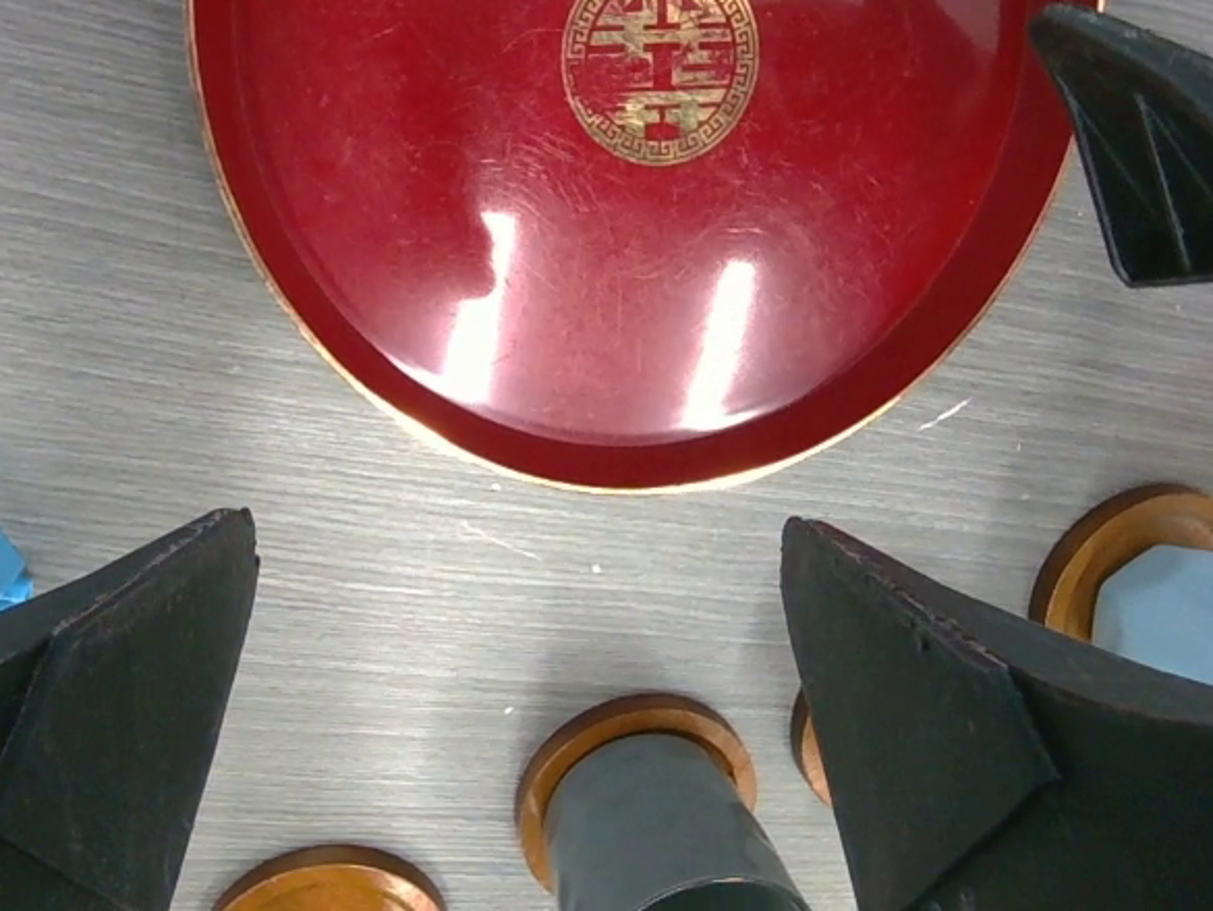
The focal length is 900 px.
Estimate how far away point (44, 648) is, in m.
0.086
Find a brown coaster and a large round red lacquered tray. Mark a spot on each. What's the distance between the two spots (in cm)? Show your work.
Brown coaster: pixel (1155, 515), depth ≈ 40.0 cm
Large round red lacquered tray: pixel (637, 154), depth ≈ 31.4 cm
Gap across the image ≈ 27.9 cm
Depth gap = 40.0 - 31.4 = 8.6 cm
Total distance = √(gap across the image² + depth gap²) = √(27.9² + 8.6²) = 29.2 cm
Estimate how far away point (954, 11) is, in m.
0.318
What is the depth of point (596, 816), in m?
0.347
